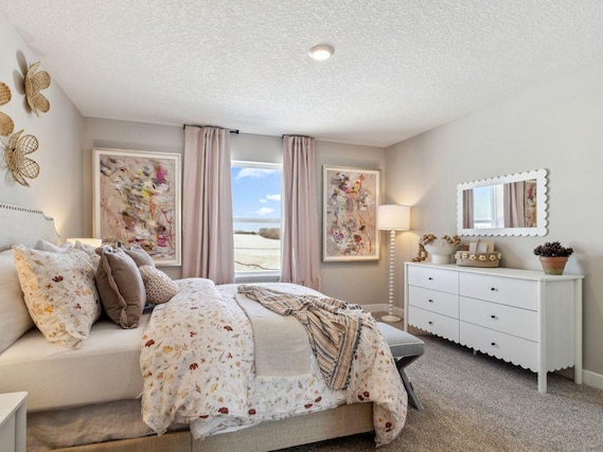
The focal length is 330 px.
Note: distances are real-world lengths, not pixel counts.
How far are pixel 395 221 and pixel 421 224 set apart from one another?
331mm

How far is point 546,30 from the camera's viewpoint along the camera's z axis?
220 centimetres

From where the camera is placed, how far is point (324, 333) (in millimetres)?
1741

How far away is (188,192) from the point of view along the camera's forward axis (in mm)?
3958

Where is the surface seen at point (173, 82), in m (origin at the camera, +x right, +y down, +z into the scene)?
(-1.13, -1.27, 2.87)

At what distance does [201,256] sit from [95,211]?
4.18 feet

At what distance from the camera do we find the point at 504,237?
3.31m

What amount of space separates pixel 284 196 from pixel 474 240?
2294mm

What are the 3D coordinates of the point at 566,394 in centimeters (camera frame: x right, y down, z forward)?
(191, 122, 248)

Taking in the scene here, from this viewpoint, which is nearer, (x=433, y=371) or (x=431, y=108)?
(x=433, y=371)

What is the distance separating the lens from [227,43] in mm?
2315

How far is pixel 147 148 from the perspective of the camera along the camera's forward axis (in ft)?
12.8

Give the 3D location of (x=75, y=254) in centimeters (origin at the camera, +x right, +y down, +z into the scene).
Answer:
(-128, 16, 182)

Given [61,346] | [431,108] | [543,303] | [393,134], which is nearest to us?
[61,346]

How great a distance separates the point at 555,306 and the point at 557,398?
0.64 metres

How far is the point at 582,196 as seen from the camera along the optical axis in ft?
8.90

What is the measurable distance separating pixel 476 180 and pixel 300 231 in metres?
2.14

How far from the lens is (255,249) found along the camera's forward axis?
4.52 meters

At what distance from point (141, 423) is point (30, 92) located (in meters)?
2.27

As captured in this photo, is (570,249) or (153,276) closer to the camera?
(153,276)

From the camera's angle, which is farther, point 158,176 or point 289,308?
point 158,176

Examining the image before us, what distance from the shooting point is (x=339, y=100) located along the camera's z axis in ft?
10.8

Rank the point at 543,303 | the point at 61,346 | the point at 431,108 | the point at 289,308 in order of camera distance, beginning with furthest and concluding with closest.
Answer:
the point at 431,108, the point at 543,303, the point at 289,308, the point at 61,346
